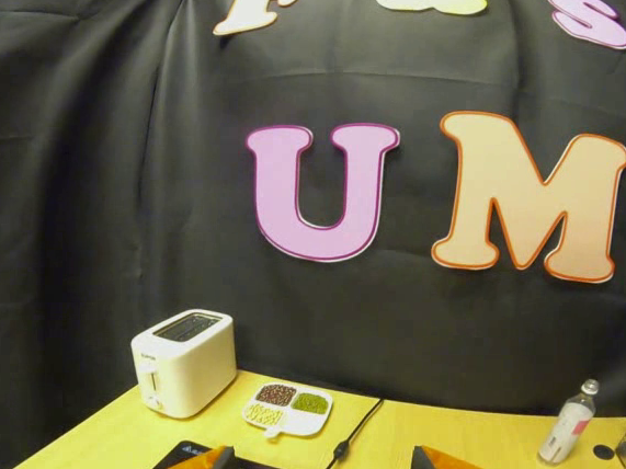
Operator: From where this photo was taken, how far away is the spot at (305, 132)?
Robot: Maybe 0.63 metres.
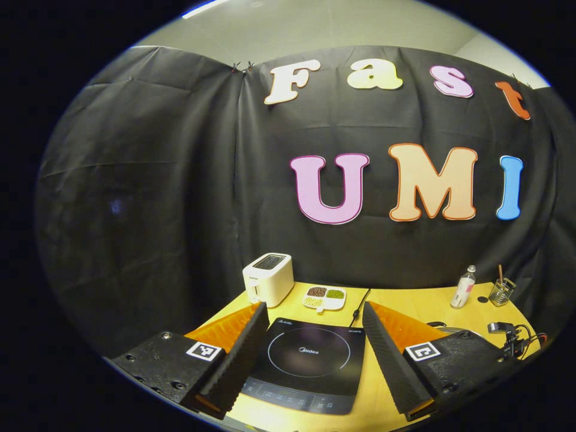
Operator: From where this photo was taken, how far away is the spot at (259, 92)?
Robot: Maybe 0.75 metres.
